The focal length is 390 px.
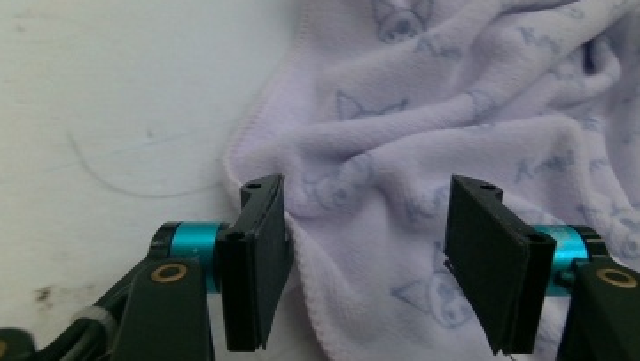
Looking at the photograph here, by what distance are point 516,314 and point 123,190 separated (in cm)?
11.2

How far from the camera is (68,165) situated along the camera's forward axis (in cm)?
12.1

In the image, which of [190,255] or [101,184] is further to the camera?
[101,184]

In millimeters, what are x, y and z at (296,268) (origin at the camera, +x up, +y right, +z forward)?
(-22, -6, 94)

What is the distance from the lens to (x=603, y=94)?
0.168 meters

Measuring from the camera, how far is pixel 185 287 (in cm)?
6.4

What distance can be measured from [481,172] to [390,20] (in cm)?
7.8

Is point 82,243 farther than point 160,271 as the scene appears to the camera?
Yes

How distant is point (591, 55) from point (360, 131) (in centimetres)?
13.6

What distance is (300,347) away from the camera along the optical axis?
0.097m

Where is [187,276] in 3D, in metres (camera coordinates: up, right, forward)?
(-0.017, -0.023, 0.067)

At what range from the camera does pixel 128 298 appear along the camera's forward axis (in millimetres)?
62

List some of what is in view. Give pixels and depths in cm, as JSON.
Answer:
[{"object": "towel", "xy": [486, 108], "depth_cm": 14.4}]

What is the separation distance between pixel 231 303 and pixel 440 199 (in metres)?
0.069

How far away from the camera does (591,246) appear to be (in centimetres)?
7.2

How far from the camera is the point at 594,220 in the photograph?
0.397ft

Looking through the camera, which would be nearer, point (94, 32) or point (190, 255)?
point (190, 255)

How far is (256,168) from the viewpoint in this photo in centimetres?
11.5
